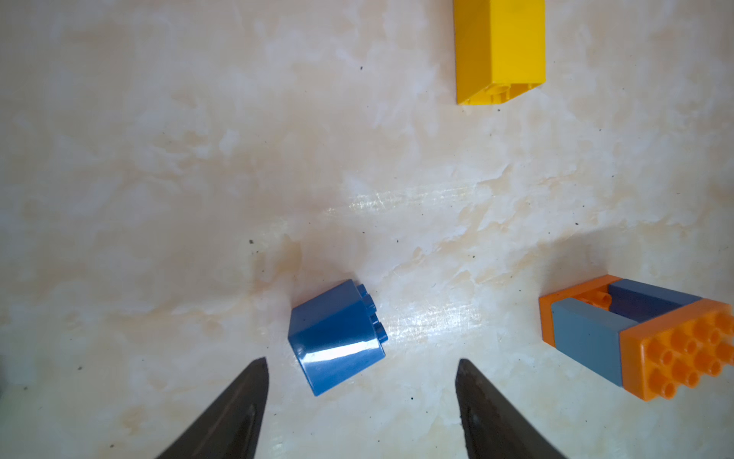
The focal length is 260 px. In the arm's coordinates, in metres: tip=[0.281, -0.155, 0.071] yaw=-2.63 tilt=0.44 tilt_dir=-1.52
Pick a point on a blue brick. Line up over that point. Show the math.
Blue brick: at (335, 338)
Going straight down, the gripper lands at: (350, 334)
Offset right in the image: about -0.008 m
Offset up in the image: about -0.001 m
Image right, in the arm's axes = (cos(yaw), sin(yaw)) = (cos(-2.63), sin(-2.63)) = (-0.872, -0.490)
Image up, in the arm's axes = (-sin(yaw), cos(yaw)) = (0.490, -0.872)
Move = offset right * image right + offset up * image up = -0.008 * (-0.872, -0.490) + (-0.001) * (0.490, -0.872) = (0.006, 0.005) m
New position = tip + move = (0.281, -0.155) + (0.006, 0.005) = (0.287, -0.150) m
Distance to move = sqrt(0.006^2 + 0.005^2) = 0.008 m
Lined up before moving (within 0.02 m)? 0.008 < 0.02, so yes
